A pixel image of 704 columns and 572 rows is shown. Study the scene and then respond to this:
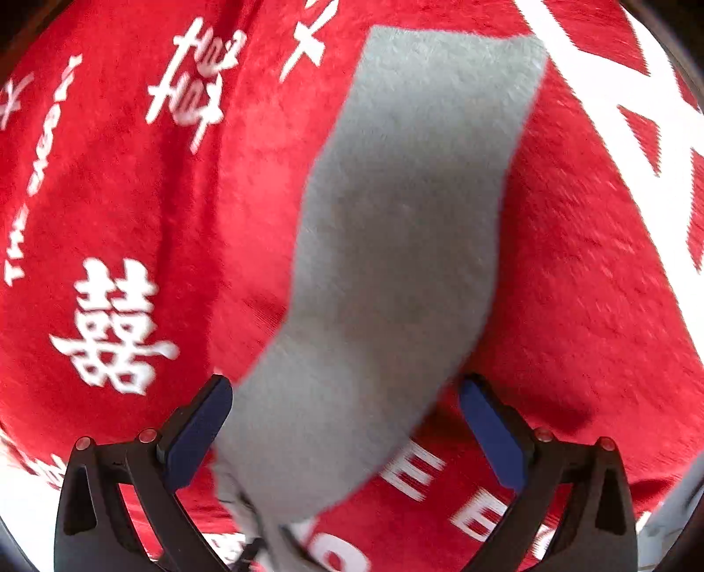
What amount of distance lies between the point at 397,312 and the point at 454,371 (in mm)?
39

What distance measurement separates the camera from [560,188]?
0.07 meters

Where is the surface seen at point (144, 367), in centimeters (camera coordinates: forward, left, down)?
(26.1, 25.9, 8.5)

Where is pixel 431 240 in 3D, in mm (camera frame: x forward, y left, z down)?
(111, -36, -26)

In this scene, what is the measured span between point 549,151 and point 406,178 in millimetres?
66

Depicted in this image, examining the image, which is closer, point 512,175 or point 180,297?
point 512,175

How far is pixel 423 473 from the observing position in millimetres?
124

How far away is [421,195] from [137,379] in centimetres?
37.1

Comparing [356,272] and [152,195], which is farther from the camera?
[152,195]

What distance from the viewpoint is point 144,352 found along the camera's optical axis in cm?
25.7

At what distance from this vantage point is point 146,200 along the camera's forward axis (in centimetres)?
20.1

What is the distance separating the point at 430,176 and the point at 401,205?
0.064 feet

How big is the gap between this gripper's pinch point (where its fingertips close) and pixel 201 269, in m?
0.23

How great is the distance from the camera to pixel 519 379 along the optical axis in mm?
94

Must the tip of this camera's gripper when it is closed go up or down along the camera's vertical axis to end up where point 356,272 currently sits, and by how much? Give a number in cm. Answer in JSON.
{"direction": "up", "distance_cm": 5.1}

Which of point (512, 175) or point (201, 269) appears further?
point (201, 269)

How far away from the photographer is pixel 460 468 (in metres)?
0.11

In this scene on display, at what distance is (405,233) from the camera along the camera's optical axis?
0.390ft

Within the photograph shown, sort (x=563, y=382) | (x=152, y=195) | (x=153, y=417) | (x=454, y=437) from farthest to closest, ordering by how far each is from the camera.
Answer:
(x=153, y=417) > (x=152, y=195) > (x=454, y=437) > (x=563, y=382)

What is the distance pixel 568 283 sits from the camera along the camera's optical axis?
77 millimetres

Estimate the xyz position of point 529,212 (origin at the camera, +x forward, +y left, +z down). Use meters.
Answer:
(0.084, -0.070, -0.034)

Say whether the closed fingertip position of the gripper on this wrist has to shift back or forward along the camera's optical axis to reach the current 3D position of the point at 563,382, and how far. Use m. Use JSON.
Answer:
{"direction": "back", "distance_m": 0.049}

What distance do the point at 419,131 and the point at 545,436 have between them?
12.9cm

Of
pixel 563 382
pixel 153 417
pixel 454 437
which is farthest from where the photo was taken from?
pixel 153 417

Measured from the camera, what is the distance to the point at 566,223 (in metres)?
0.07

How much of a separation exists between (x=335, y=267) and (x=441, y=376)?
0.266 feet

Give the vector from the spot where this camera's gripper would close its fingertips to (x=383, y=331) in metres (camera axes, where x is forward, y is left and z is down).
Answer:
(0.006, -0.016, -0.021)
